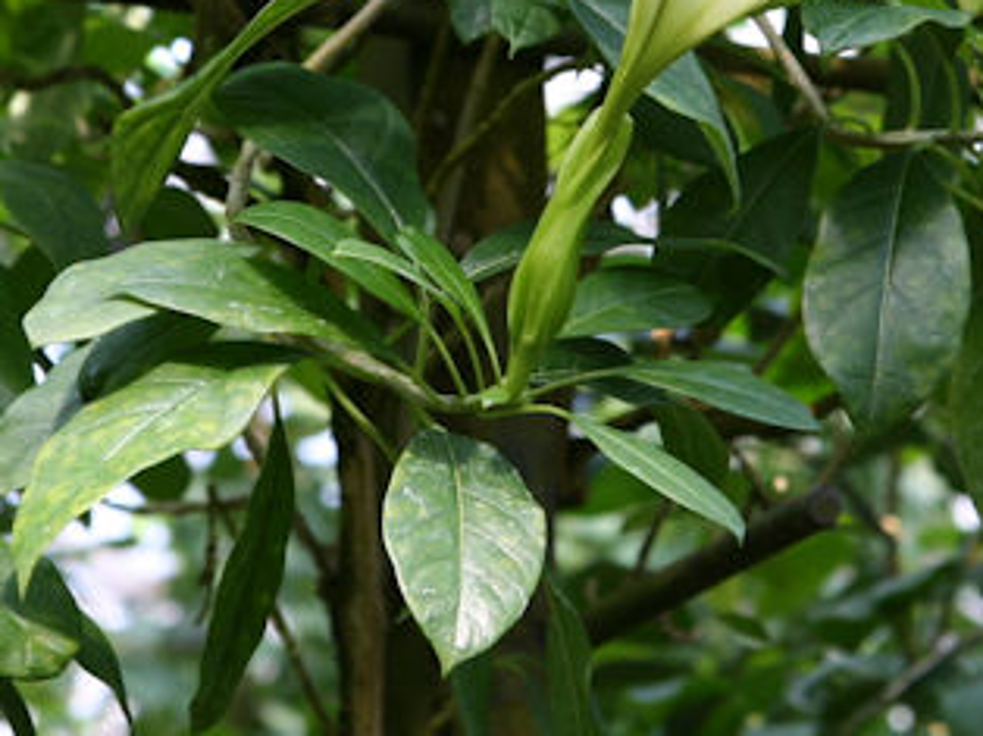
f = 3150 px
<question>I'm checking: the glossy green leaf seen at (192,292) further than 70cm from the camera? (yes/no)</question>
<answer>Yes</answer>
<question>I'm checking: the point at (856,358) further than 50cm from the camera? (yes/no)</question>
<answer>Yes</answer>
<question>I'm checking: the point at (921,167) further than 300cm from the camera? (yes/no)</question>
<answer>No</answer>
